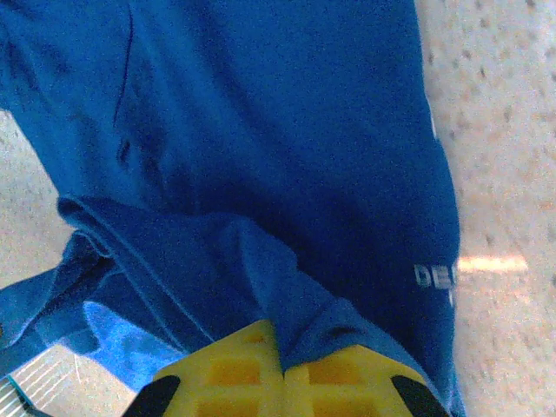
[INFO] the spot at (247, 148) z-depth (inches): 5.3
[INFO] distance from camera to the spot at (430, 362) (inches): 5.3
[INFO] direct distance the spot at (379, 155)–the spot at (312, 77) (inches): 1.3
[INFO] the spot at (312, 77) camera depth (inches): 4.4
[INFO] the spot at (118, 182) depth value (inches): 7.1
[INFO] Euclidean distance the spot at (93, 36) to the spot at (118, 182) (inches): 2.8
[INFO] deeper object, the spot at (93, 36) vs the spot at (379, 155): spot at (93, 36)
